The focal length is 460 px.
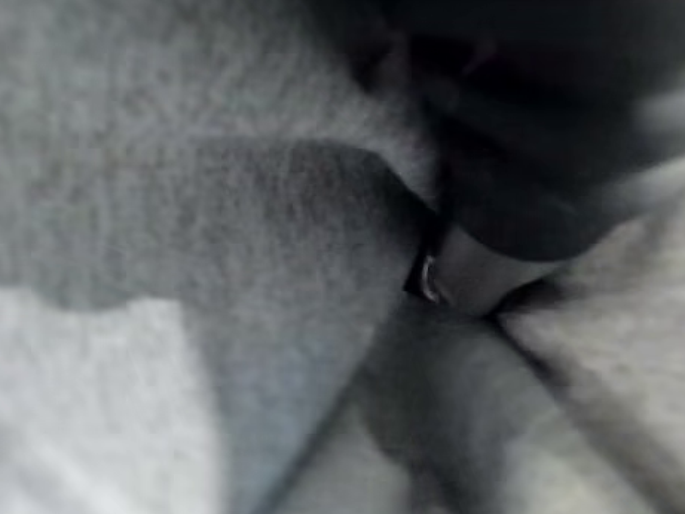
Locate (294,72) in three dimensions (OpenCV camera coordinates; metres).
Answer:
(-0.007, -0.027, 0.066)

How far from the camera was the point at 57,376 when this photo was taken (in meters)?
0.062

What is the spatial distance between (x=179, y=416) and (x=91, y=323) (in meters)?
0.021

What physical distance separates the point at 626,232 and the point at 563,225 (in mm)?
15

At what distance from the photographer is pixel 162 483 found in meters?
0.071

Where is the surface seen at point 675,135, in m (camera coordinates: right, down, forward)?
(0.038, -0.014, 0.055)

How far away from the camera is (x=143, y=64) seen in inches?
2.58

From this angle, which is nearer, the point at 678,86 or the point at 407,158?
the point at 678,86

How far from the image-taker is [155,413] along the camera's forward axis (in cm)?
7.3

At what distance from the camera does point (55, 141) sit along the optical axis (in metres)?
0.058

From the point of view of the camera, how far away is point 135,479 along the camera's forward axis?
66 mm

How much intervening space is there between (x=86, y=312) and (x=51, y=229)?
0.015 metres

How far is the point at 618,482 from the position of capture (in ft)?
0.246

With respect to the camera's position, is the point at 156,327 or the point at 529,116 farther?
the point at 156,327

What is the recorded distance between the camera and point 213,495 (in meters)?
0.078

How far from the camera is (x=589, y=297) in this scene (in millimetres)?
77

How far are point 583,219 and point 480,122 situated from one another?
21mm

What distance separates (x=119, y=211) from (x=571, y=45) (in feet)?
0.207

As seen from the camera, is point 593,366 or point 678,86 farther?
point 593,366

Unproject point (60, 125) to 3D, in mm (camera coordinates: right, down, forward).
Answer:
(-37, -17, 59)

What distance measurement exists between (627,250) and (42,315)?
8.7 centimetres
